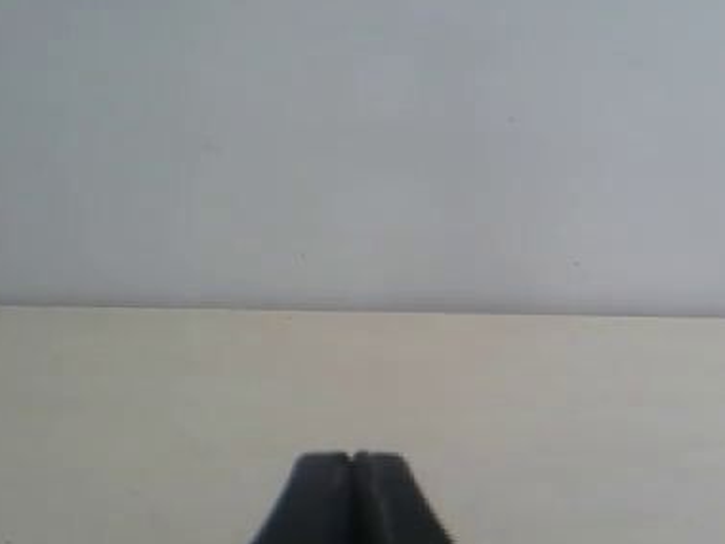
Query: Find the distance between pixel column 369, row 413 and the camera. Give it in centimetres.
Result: About 60.8 centimetres
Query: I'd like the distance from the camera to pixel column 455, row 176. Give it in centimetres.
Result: About 75.9 centimetres
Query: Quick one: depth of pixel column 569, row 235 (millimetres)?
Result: About 818 millimetres
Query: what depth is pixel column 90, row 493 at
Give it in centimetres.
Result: About 49.0 centimetres
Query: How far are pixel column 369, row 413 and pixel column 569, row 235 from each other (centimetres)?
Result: About 30.1 centimetres
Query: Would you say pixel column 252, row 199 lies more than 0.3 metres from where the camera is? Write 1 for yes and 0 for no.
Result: 1
